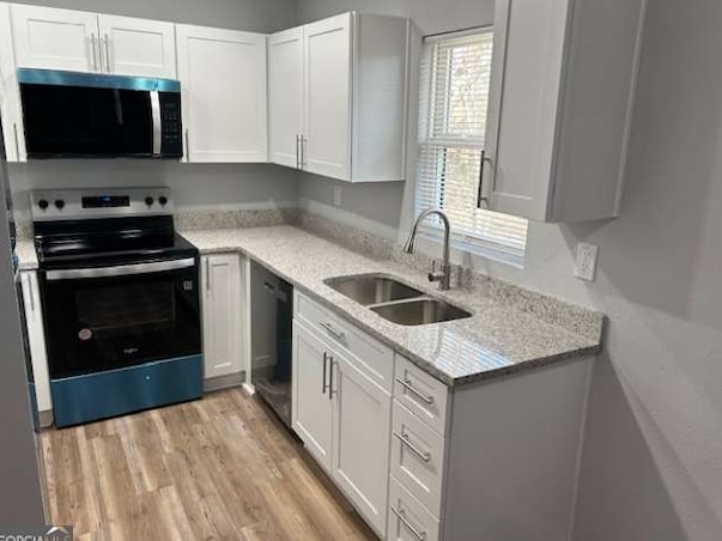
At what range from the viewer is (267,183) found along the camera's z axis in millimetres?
3960

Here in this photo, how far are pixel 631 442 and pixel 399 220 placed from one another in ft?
5.04

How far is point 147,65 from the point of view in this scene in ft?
10.4

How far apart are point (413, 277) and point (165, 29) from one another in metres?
1.97

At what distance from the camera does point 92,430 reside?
3.00m

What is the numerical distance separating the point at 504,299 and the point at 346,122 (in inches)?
44.7

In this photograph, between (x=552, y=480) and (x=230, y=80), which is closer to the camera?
(x=552, y=480)

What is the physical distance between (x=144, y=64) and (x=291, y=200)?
4.33 feet

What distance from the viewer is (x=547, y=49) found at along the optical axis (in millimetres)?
1630

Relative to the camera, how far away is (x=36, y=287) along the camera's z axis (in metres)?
2.80

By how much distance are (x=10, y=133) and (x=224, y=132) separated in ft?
3.64

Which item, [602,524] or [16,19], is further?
[16,19]

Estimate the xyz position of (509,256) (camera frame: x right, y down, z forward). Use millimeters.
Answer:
(615, -57, 2340)

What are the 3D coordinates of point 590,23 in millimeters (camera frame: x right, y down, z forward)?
(653, -702, 1598)

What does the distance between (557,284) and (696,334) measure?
53 centimetres

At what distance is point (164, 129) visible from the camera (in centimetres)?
318

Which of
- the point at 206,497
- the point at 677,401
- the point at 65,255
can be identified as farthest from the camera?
the point at 65,255

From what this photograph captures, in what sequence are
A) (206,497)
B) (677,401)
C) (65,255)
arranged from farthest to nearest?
(65,255)
(206,497)
(677,401)

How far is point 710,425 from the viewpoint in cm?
166

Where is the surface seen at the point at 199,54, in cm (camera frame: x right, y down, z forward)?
(-93, -125, 328)

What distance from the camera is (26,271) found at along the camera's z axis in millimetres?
2761

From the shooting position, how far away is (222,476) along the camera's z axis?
262 centimetres

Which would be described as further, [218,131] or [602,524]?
[218,131]
